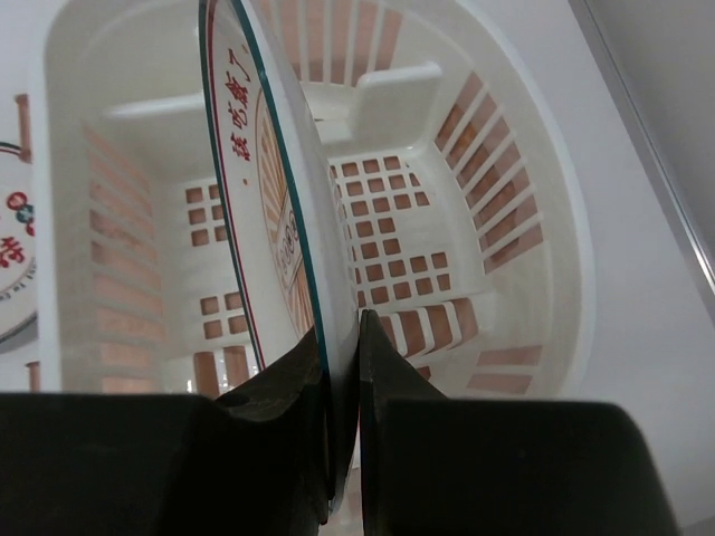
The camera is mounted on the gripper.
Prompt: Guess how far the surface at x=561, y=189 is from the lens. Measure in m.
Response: 0.287

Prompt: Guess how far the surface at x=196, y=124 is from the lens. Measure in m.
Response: 0.355

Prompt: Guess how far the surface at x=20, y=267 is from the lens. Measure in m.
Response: 0.394

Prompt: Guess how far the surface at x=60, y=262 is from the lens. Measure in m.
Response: 0.245

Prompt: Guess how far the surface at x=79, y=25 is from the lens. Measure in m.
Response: 0.294

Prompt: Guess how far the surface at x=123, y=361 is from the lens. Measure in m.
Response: 0.288

